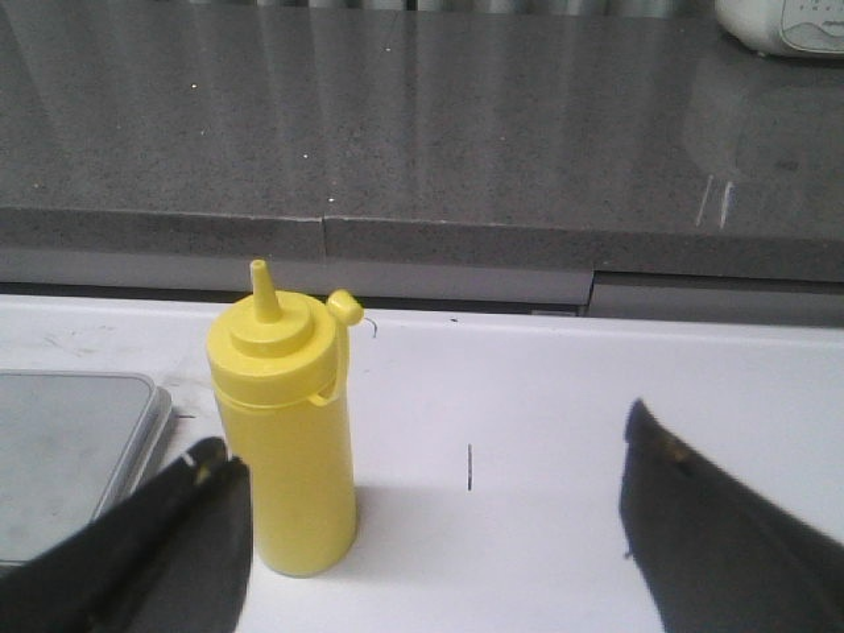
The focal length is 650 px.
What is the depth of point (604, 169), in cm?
58.4
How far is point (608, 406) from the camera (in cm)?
48.4
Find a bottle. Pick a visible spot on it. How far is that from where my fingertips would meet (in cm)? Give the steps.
Where the fingertips would meet: pixel (434, 479), depth ≈ 11.7 cm
Bottle: pixel (280, 343), depth ≈ 28.2 cm
Ahead = object depth − fingertip depth = 28.2 − 11.7 = 16.5 cm
Right of the fingertips ≈ -6.3 cm
Down from the fingertips ≈ -1.4 cm
Distance = √(ahead² + right² + down²) = √(16.5² + (-6.3)² + (-1.4)²) = 17.7 cm
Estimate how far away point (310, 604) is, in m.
0.362
